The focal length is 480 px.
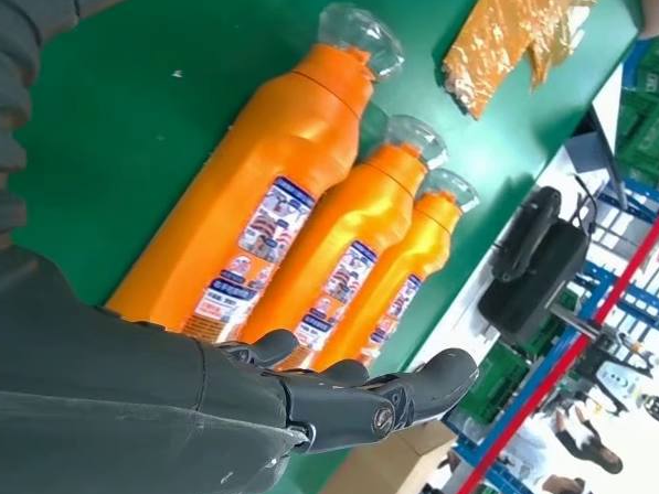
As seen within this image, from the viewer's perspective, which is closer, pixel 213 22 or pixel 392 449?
pixel 213 22

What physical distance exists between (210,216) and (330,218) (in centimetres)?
12.6

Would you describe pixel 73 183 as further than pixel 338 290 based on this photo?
No

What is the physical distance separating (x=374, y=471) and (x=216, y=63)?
27.64 inches

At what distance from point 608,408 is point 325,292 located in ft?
11.69

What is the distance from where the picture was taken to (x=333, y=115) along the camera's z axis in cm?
29.3

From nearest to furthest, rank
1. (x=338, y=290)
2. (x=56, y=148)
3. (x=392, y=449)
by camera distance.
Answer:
(x=56, y=148) < (x=338, y=290) < (x=392, y=449)

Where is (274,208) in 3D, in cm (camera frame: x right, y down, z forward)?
(-3.3, -2.3, 29.1)

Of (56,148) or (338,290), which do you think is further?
(338,290)

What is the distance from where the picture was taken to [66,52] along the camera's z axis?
0.23 metres

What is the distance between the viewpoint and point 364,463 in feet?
2.59

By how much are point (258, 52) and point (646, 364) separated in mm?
3715

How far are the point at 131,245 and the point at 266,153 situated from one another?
10.8 cm

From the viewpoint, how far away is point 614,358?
313.9 centimetres

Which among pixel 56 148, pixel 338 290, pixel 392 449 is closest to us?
pixel 56 148

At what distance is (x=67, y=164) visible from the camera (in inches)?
10.10

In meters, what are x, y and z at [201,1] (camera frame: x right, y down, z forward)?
(-0.069, -0.134, 0.262)

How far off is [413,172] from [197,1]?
0.706 feet

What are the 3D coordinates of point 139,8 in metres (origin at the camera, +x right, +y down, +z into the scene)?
(-0.095, -0.120, 0.243)

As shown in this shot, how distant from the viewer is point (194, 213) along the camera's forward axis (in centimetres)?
28.1

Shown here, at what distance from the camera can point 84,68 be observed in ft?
0.79

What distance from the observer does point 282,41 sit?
0.31m

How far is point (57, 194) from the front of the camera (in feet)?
0.85
